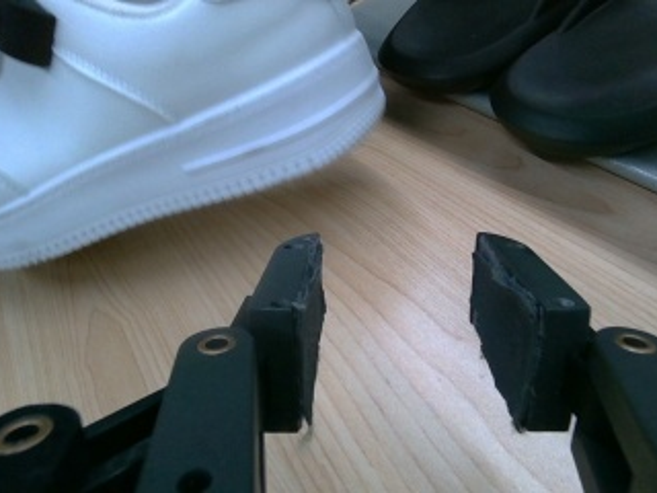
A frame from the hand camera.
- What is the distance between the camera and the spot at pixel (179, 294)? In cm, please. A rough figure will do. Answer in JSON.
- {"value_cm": 24}
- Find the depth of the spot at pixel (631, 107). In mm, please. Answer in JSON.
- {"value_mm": 184}
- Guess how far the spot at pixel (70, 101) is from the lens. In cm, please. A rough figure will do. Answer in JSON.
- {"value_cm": 18}
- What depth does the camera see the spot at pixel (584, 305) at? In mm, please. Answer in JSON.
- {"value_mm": 70}
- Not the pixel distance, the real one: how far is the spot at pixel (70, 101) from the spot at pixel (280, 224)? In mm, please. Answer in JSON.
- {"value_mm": 112}
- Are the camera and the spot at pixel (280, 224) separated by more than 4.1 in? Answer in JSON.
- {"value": true}
